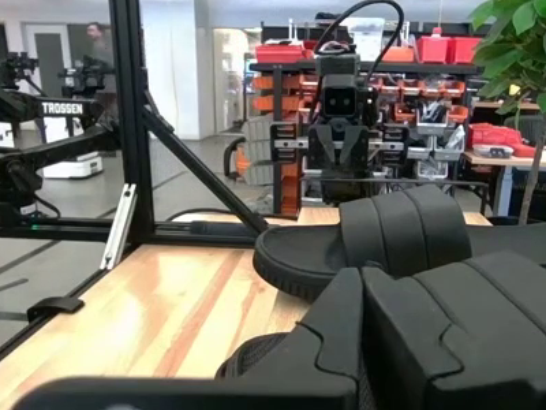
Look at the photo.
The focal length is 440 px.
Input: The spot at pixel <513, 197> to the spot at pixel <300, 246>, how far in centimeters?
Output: 237.5
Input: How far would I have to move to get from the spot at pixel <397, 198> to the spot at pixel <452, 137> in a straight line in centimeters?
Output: 188.4
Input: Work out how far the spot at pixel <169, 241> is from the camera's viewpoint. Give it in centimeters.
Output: 75.5
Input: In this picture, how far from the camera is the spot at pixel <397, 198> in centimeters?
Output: 27.8
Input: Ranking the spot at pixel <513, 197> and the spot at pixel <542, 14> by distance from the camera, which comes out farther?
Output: spot at pixel <513, 197>
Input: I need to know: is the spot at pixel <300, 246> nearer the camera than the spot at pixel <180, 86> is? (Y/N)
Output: Y.
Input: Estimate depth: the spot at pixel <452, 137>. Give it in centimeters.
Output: 197.6
